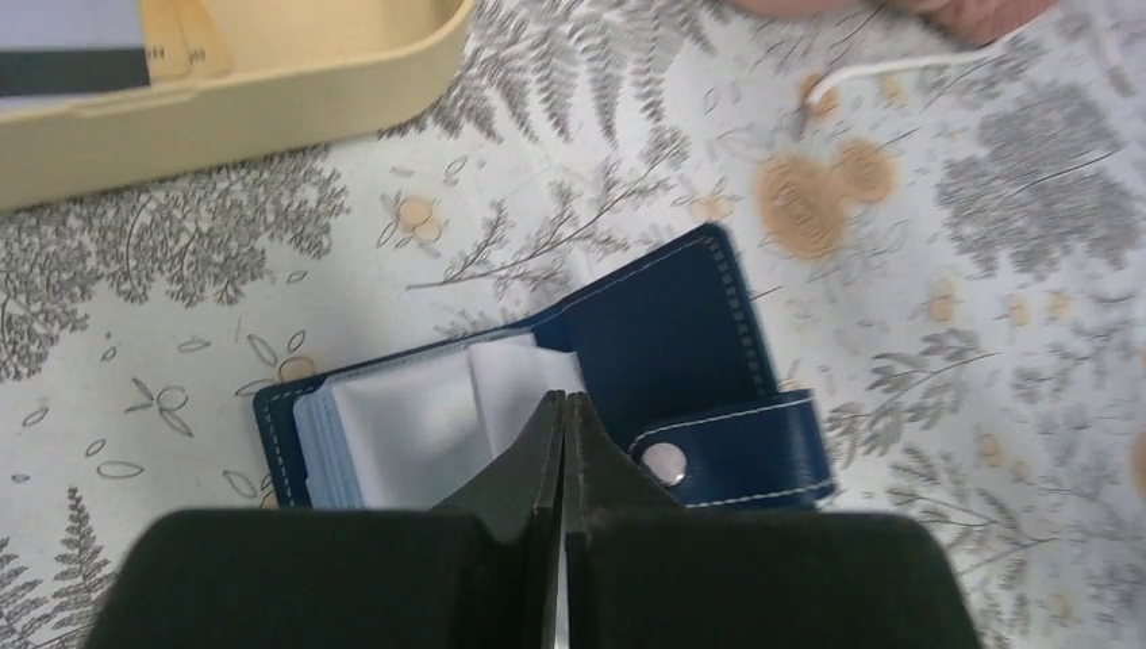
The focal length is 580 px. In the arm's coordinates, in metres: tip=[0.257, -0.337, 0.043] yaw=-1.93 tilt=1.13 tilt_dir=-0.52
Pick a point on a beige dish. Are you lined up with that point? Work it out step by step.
Beige dish: pixel (343, 61)
Spot straight below the gripper: (530, 415)
Offset right in the picture ≈ -0.061 m
Offset up in the picture ≈ 0.082 m
Picture right, in the arm's axes = (cos(yaw), sin(yaw)) = (cos(-1.93), sin(-1.93)) = (-0.352, -0.936)
Picture up, in the arm's axes = (-sin(yaw), cos(yaw)) = (0.936, -0.352)
Move = offset right * picture right + offset up * picture up = -0.061 * (-0.352, -0.936) + 0.082 * (0.936, -0.352) = (0.098, 0.028) m
Target = tip + move = (0.257, -0.337) + (0.098, 0.028) = (0.355, -0.309) m
Distance to move = sqrt(0.098^2 + 0.028^2) = 0.102 m
Lined up (within 0.02 m)? 0.102 >= 0.02, so no
